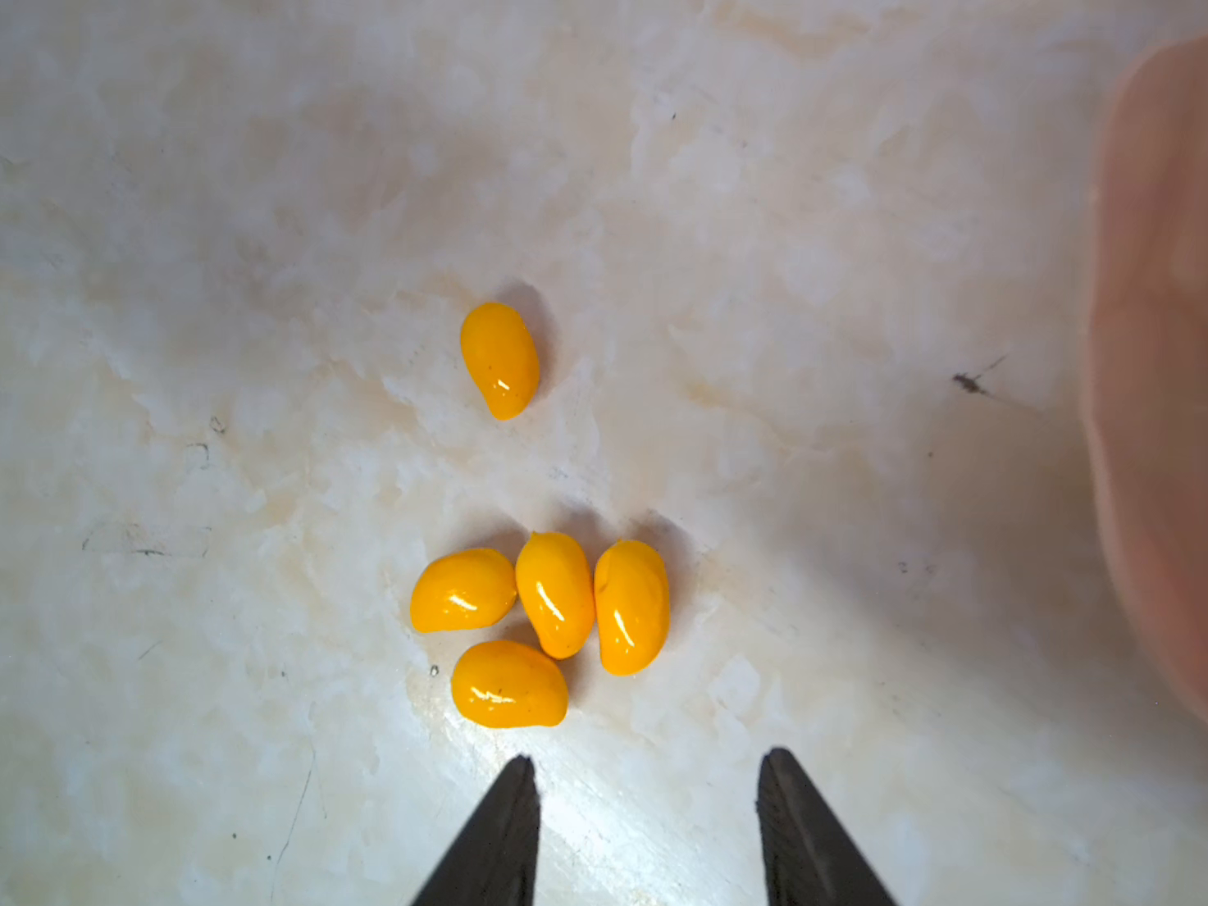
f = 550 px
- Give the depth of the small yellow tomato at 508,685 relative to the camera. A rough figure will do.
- It's 18 centimeters away.
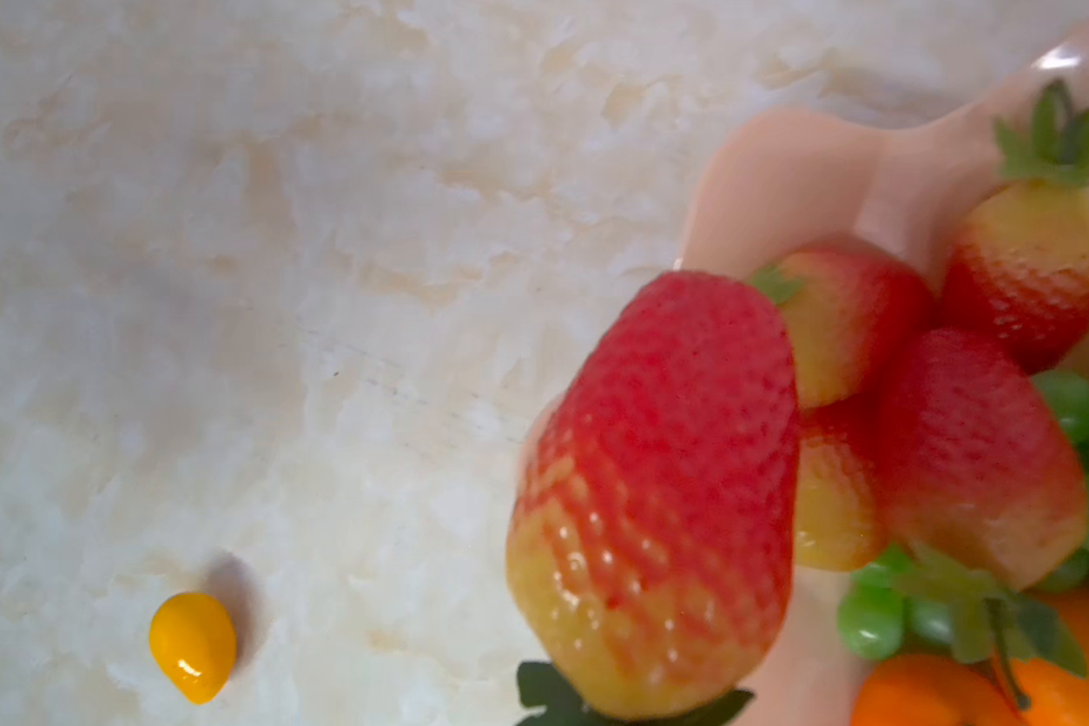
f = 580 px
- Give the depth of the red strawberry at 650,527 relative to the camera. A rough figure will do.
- It's 7 centimeters away.
